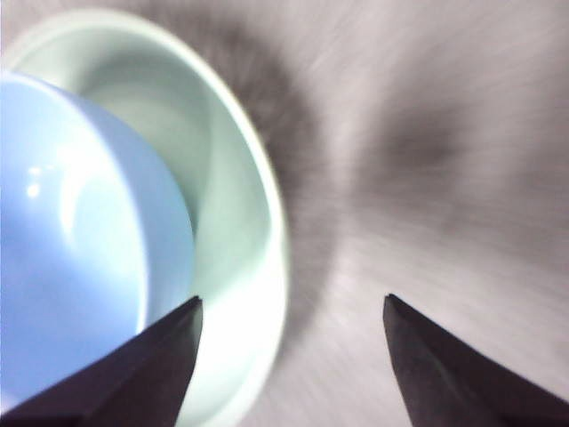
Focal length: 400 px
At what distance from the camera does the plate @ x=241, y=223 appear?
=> In this image, the depth of the plate @ x=241, y=223 is roughly 6.7 inches.
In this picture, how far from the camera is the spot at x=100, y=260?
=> The camera is separated from the spot at x=100, y=260 by 7.9 inches.
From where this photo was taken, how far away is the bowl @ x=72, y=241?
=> The bowl @ x=72, y=241 sits 8.0 inches from the camera.
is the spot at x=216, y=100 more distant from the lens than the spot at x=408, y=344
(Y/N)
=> Y.
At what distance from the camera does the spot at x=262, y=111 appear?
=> The distance from the camera to the spot at x=262, y=111 comes out to 6.7 inches.
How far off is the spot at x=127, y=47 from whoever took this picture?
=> From the viewpoint of this photo, the spot at x=127, y=47 is 7.6 inches away.
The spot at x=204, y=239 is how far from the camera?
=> The scene depth at the spot at x=204, y=239 is 7.1 inches.
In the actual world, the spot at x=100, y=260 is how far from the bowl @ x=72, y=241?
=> Going straight from the spot at x=100, y=260 to the bowl @ x=72, y=241 covers 0.7 inches.
